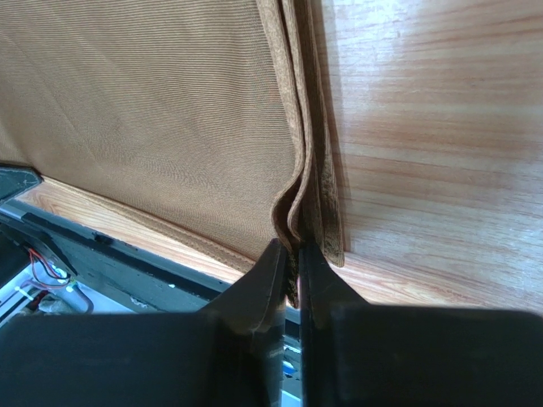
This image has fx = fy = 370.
* **fingertip advance needed to reach the cloth at x=146, y=96:** 1.6 inches
* **the cloth at x=146, y=96 side relative to gripper (left/right):** left
